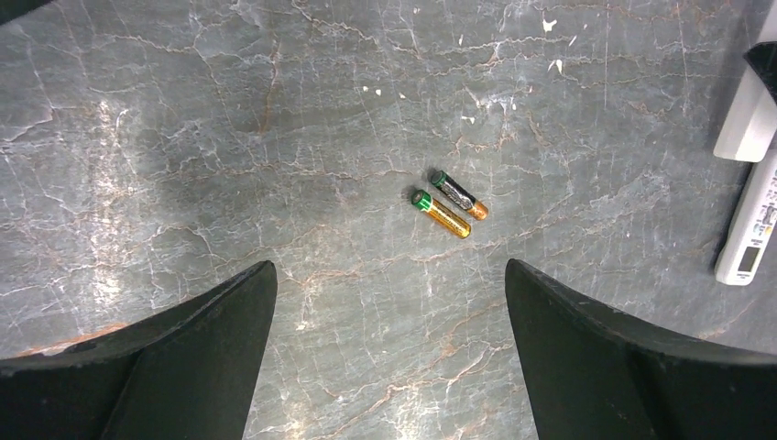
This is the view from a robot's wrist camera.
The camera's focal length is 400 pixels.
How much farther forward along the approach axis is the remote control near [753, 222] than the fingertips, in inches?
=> Around 5.9 inches to go.
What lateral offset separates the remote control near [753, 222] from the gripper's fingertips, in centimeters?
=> Maybe 34.1 centimeters right.
